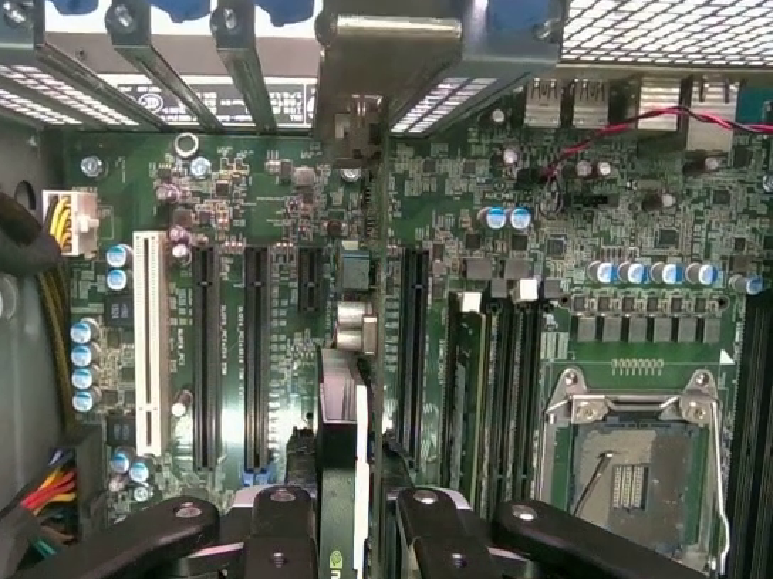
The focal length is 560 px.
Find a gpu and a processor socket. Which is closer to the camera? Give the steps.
Gpu: at (344, 500), depth ≈ 12.6 cm
Processor socket: at (631, 466), depth ≈ 23.3 cm
Comparison: 12.6 < 23.3
Answer: gpu
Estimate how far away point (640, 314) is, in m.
0.227
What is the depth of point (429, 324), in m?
0.225
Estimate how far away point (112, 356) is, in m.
0.222
